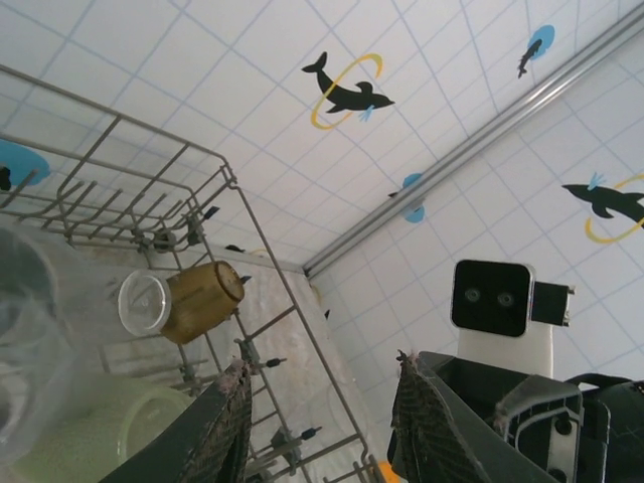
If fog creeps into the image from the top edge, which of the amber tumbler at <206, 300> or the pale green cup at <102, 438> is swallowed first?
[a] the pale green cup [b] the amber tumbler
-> b
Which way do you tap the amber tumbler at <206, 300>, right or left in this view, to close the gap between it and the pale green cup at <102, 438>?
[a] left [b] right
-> a
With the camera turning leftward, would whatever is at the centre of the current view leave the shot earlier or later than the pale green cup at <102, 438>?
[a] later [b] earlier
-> b
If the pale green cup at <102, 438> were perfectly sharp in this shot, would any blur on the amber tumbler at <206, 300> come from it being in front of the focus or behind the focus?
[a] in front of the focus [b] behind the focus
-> b
